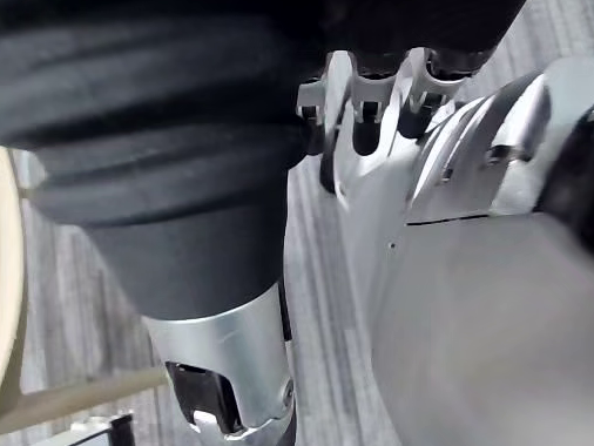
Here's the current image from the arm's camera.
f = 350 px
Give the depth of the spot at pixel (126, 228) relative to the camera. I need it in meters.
Depth: 0.060 meters.
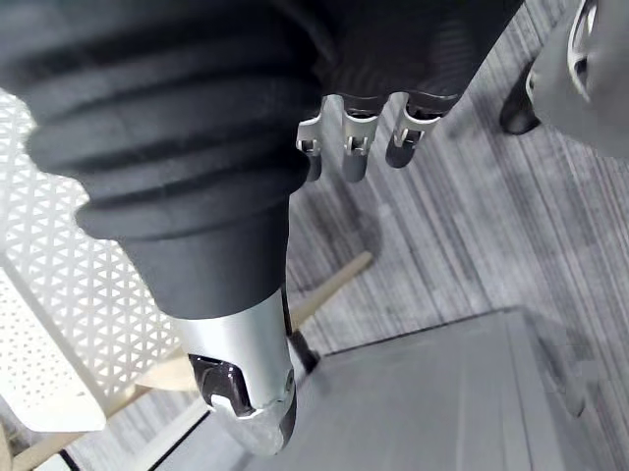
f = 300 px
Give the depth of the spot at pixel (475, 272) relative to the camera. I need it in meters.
Depth: 0.615 meters.
